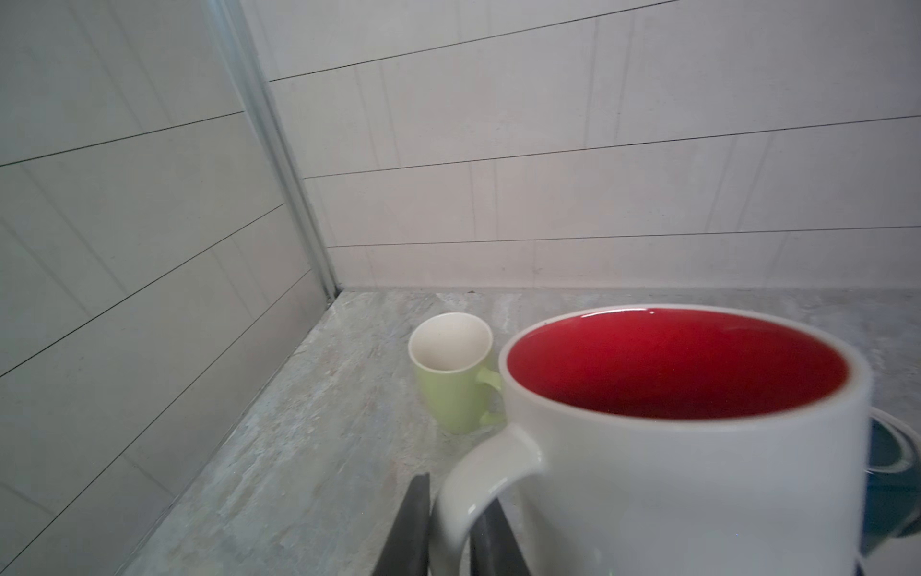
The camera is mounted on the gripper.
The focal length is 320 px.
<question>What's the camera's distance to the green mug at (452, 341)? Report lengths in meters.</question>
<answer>Somewhere near 0.350 meters.</answer>
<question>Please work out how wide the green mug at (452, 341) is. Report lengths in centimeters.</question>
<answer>About 6.8 centimeters across.</answer>
